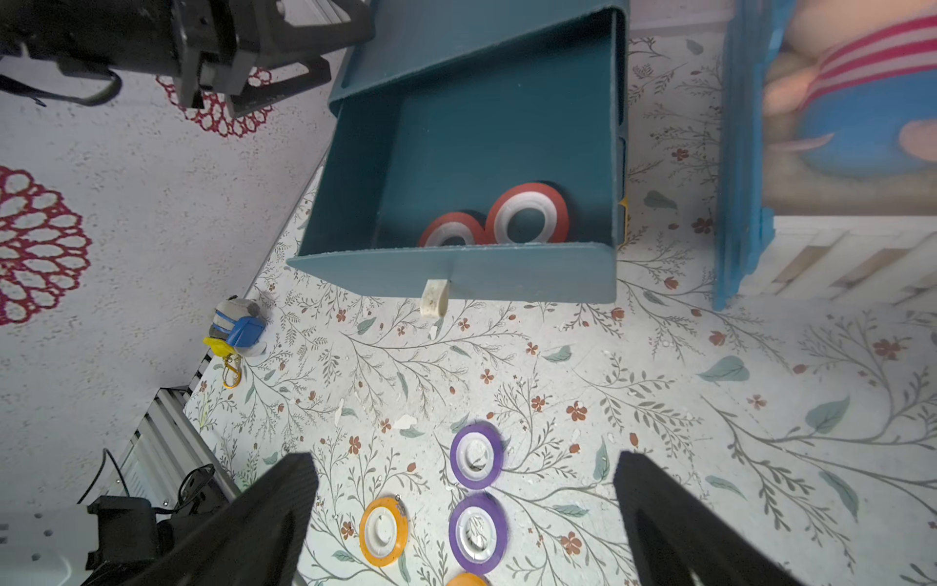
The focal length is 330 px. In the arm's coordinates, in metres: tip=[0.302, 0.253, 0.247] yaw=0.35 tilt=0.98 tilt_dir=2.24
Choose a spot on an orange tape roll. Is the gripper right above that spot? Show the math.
Orange tape roll: at (382, 530)
Where the gripper would land: (578, 463)
Error right in the picture ~ -0.204 m
Error up in the picture ~ -0.062 m
Picture right, in the arm's axes = (cos(yaw), sin(yaw)) = (cos(0.35), sin(0.35)) = (0.939, 0.343)
Picture up, in the arm's axes = (-sin(yaw), cos(yaw)) = (-0.343, 0.939)
Move = error right * picture right + error up * picture up = -0.204 * (0.939, 0.343) + (-0.062) * (-0.343, 0.939) = (-0.170, -0.128) m
Target = tip + move = (0.302, 0.253) + (-0.170, -0.128) = (0.132, 0.125) m
Distance to move = sqrt((-0.170)**2 + (-0.128)**2) = 0.213 m
Lined up (within 0.02 m)? 0.213 >= 0.02, so no
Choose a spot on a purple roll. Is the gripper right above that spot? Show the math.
Purple roll: at (476, 521)
Where the gripper would land: (578, 463)
Error right in the picture ~ -0.097 m
Error up in the picture ~ -0.048 m
Picture right, in the arm's axes = (cos(yaw), sin(yaw)) = (cos(0.35), sin(0.35)) = (0.939, 0.343)
Picture up, in the arm's axes = (-sin(yaw), cos(yaw)) = (-0.343, 0.939)
Move = error right * picture right + error up * picture up = -0.097 * (0.939, 0.343) + (-0.048) * (-0.343, 0.939) = (-0.075, -0.078) m
Target = tip + move = (0.302, 0.253) + (-0.075, -0.078) = (0.227, 0.175) m
Distance to move = sqrt((-0.075)**2 + (-0.078)**2) = 0.108 m
Lined up (within 0.02 m)? 0.108 >= 0.02, so no
